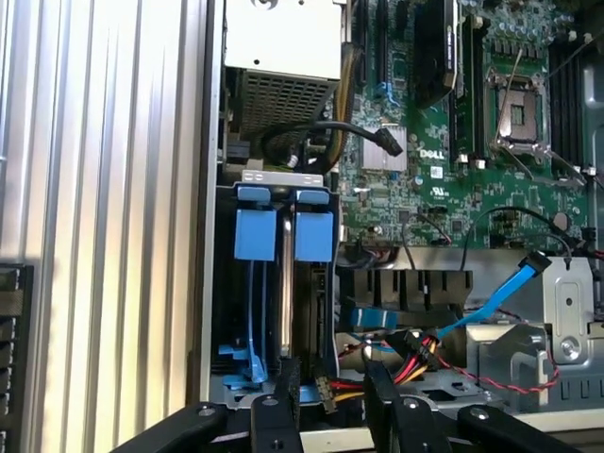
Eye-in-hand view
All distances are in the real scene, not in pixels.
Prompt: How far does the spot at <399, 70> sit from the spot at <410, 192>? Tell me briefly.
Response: approx 0.125 meters

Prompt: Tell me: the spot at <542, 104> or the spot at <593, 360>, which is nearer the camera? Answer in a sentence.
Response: The spot at <593, 360> sits closer.

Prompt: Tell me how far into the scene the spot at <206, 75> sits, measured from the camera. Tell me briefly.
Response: Roughly 0.183 meters.

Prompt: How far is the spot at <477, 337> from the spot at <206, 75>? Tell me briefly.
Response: 0.263 meters or so.

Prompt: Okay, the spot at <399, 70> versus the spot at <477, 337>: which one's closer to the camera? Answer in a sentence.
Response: That would be the spot at <477, 337>.

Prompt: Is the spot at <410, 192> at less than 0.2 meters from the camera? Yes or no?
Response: No

